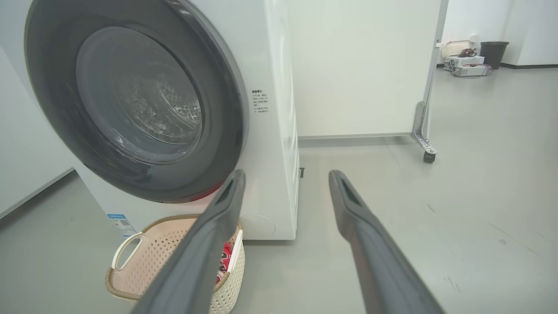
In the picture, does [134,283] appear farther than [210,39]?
Yes

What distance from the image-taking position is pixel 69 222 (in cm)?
78.2

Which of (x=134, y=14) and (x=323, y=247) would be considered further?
(x=323, y=247)

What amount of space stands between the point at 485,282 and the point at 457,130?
0.860m

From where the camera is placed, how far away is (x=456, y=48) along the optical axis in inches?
86.51

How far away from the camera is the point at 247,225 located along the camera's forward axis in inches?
21.76

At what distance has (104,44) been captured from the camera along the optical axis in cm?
38.5

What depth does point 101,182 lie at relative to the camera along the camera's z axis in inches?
20.98

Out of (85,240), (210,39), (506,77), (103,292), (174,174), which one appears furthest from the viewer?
(506,77)

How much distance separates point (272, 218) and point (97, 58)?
49.8cm

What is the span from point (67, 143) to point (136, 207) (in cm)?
21.8

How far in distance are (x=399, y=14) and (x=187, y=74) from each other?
754 mm

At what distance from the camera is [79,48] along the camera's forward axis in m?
0.380

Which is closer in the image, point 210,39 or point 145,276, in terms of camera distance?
point 210,39

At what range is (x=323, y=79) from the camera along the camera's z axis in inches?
34.24

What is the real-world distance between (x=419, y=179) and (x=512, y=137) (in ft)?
2.023

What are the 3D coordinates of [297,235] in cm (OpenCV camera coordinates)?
(5.7, 22.9, 61.5)

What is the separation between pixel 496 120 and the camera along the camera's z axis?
110.1 cm

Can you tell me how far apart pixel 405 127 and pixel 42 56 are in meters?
1.149

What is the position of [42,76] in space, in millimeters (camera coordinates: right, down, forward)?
(-450, -151, 387)

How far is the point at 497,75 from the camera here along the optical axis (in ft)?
6.096

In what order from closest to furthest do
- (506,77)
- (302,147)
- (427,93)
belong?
(427,93) < (302,147) < (506,77)

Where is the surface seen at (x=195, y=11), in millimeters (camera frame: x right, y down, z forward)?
(-117, -204, 300)
